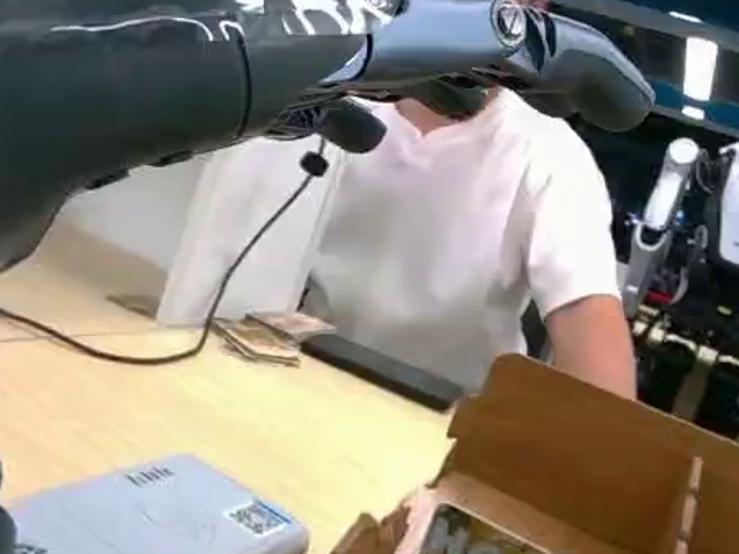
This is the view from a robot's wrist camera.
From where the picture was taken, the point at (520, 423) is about 30.9 centimeters away.
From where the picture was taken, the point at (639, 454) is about 29.1 centimeters away.
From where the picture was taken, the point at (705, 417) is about 212.1 centimeters away.
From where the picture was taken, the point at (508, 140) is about 87.8 centimeters away.
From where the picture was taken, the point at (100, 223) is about 87.5 centimeters away.
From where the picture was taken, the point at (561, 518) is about 30.7 centimeters away.
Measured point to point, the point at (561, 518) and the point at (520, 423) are 4.7 centimeters apart.
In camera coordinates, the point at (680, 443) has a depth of 28.4 centimeters.
